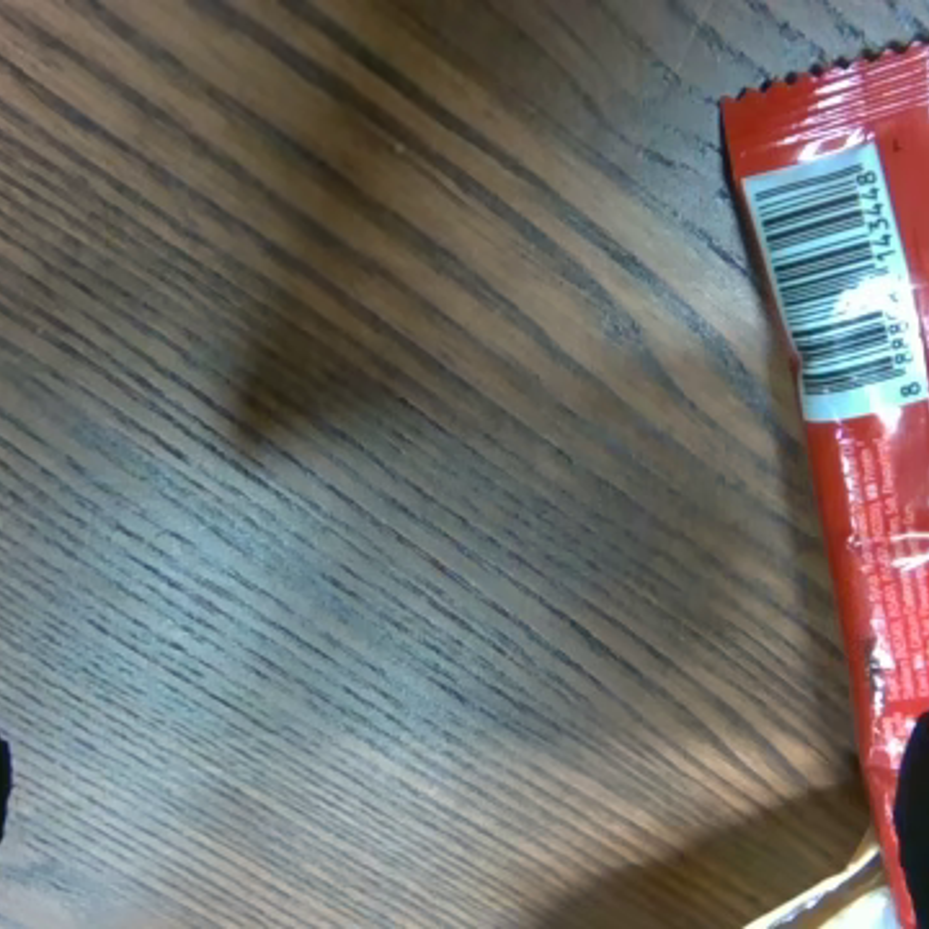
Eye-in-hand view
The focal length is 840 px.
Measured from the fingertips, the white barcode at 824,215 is 3.2 inches away.
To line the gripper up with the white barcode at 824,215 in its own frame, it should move 1.9 inches right and 2.2 inches up.
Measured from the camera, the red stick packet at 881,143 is 3.9 inches away.
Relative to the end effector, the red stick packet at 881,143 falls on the right.
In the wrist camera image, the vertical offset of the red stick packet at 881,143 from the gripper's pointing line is 2.5 inches up.
